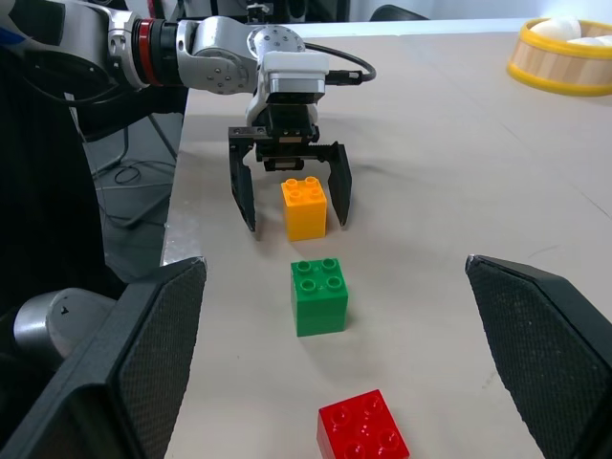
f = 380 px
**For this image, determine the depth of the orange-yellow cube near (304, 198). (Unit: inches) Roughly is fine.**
The orange-yellow cube near (304, 198) sits about 11 inches away.

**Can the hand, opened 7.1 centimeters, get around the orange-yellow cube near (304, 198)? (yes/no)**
yes

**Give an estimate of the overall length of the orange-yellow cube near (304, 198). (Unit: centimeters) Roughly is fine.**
Looks like 4 centimeters.

